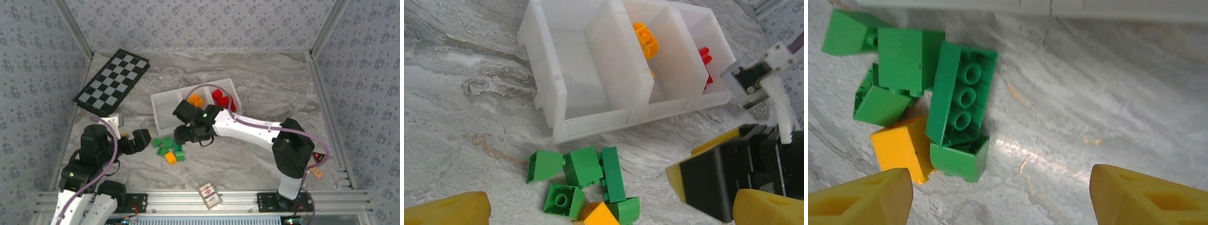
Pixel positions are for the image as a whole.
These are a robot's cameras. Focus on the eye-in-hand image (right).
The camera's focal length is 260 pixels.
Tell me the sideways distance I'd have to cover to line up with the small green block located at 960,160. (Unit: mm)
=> left by 25 millimetres
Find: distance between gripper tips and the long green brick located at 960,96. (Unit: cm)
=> 7.5 centimetres
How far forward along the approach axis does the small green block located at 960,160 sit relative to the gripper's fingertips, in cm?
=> 5.7 centimetres
